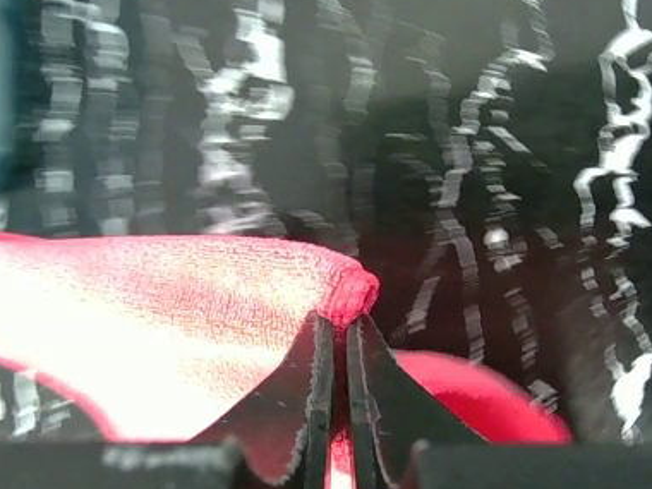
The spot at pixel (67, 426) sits 19.1 inches from the camera.
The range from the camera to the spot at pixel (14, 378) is 20.6 inches.
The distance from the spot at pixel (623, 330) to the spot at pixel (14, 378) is 17.5 inches.
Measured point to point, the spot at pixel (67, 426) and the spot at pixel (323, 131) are 11.5 inches apart.
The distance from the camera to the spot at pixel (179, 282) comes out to 6.2 inches.
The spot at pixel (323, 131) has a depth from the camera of 14.1 inches.
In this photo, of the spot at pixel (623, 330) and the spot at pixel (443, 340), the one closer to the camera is the spot at pixel (623, 330).
